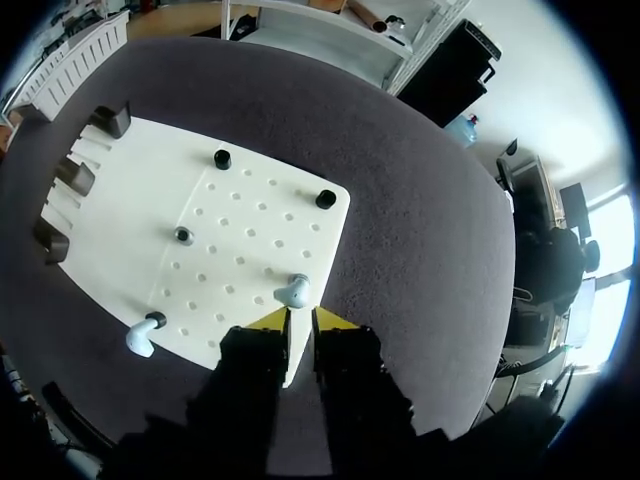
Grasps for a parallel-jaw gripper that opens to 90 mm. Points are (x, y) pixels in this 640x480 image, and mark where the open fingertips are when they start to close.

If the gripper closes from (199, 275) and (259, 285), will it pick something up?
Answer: No

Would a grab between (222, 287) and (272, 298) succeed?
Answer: No

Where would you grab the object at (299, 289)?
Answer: [[274, 318], [295, 263]]

